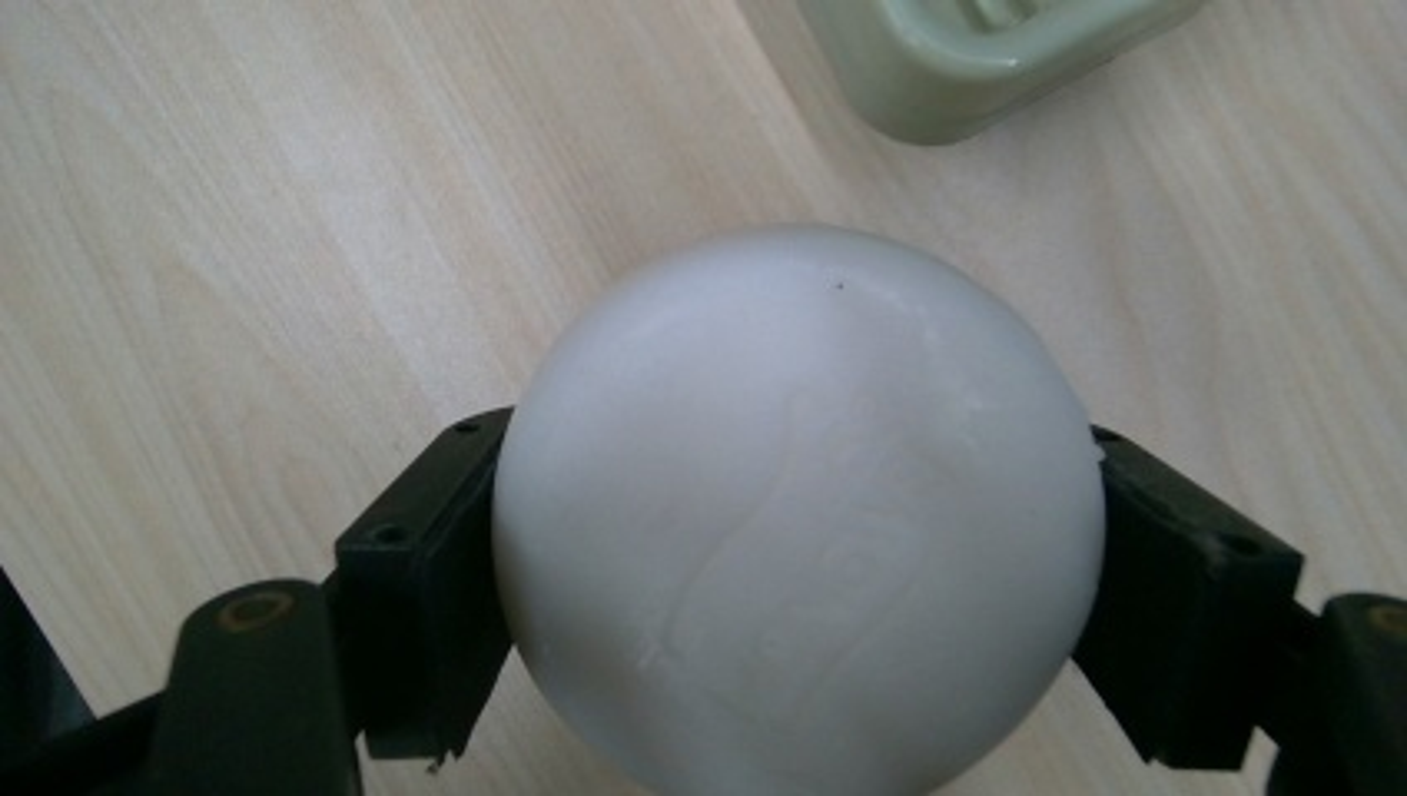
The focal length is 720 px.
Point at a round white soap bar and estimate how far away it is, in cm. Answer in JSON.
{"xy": [798, 505], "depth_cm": 6.6}
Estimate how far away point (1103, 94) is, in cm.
14.9
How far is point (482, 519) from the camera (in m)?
0.08
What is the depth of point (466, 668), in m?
0.07
